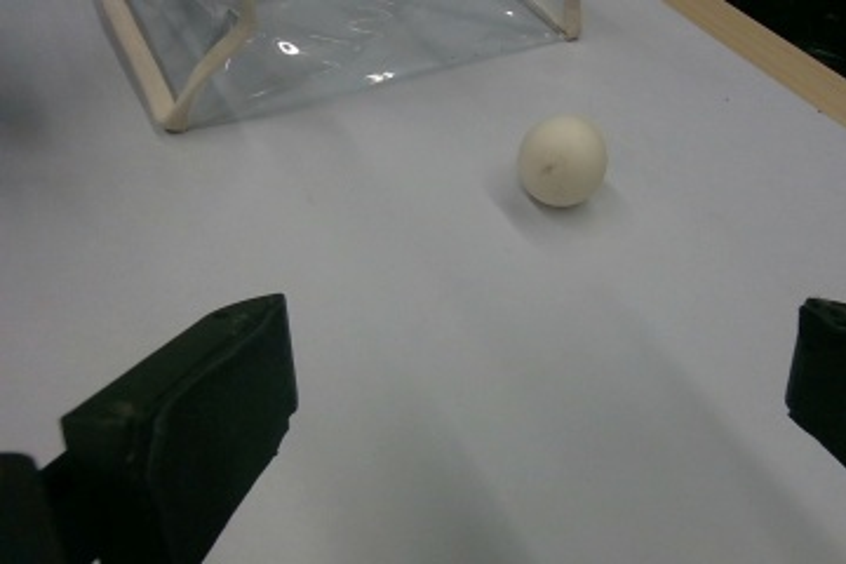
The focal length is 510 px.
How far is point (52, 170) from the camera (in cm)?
21.9
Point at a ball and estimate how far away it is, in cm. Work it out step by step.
Location: (562, 163)
Edges: (562, 116), (562, 207)
Size in the image = 207 − 116 = 91 px
Real size ≈ 3.9 cm
Distance = focal length × real size ÷ size in the image = 510 × 3.9 ÷ 91 = 21.9 cm
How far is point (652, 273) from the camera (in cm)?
22.1
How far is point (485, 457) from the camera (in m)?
0.17
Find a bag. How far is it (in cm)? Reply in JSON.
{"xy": [341, 41], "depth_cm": 30.1}
